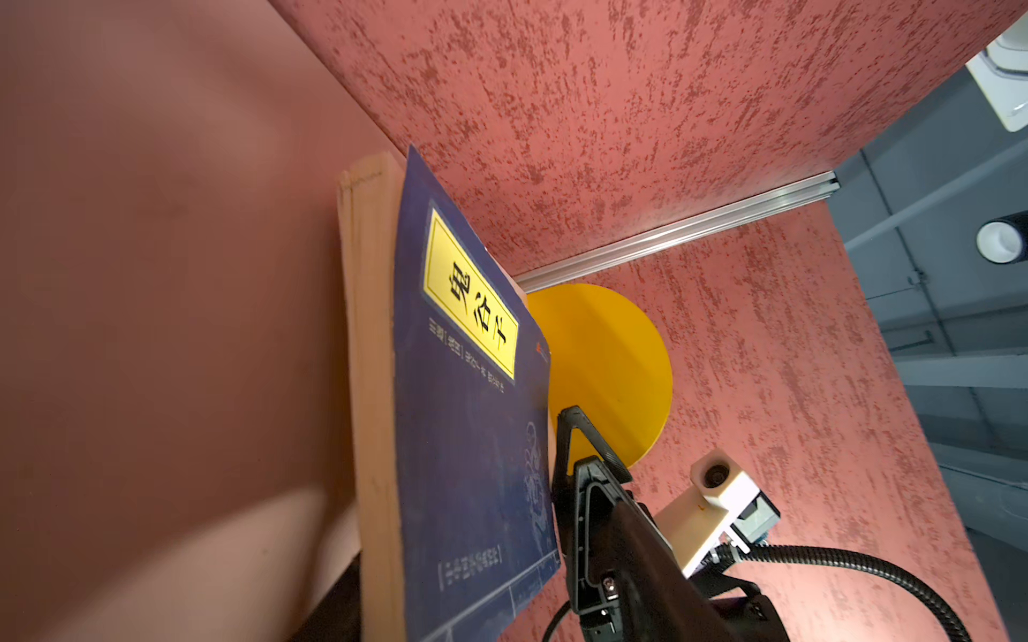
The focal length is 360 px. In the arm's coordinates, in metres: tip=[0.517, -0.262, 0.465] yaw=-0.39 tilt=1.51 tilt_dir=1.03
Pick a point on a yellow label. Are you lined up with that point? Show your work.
Yellow label: pixel (458, 288)
Spot straight below the gripper: (370, 552)
Error right in the image ≈ -0.027 m (as if seen from straight overhead; perspective puts the point's pixel right of the landing spot)
Error up in the image ≈ 0.074 m
Image right, in the arm's axes = (cos(yaw), sin(yaw)) = (cos(-0.39), sin(-0.39)) = (0.925, -0.380)
Image up, in the arm's axes = (-sin(yaw), cos(yaw)) = (0.380, 0.925)
Move = error right · image right + error up · image up = -0.027 · (0.925, -0.380) + 0.074 · (0.380, 0.925) = (0.003, 0.079) m
Target = tip + move = (0.517, -0.262) + (0.003, 0.079) = (0.520, -0.183) m
Distance to move = √(0.003² + 0.079²) = 0.079 m
Lined up (within 0.02 m)? 0.079 ≥ 0.02, so no
